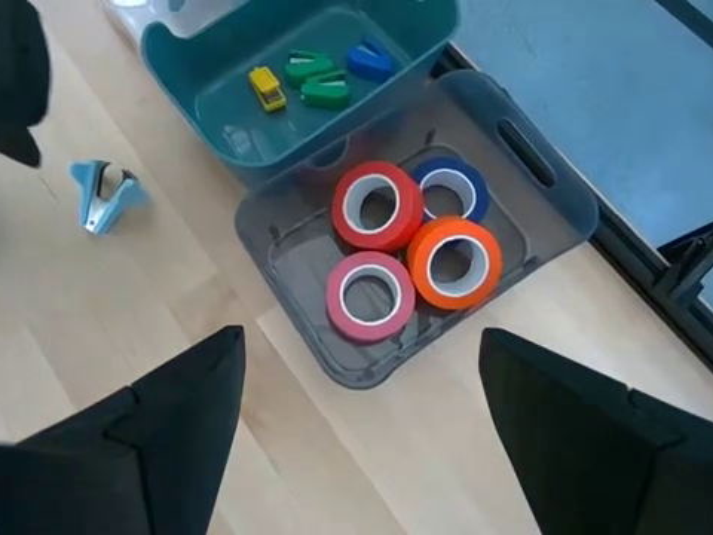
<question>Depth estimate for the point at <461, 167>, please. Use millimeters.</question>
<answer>364 mm</answer>
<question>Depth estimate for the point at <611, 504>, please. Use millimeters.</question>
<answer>69 mm</answer>
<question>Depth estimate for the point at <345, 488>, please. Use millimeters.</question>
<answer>331 mm</answer>
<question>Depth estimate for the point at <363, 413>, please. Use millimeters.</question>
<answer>344 mm</answer>
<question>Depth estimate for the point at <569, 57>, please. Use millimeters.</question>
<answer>1393 mm</answer>
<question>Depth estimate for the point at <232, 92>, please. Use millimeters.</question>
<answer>400 mm</answer>
